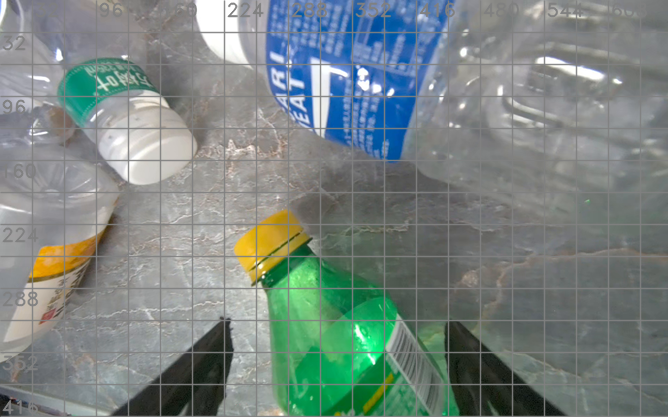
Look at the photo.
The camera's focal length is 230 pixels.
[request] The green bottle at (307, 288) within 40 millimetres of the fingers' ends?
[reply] Yes.
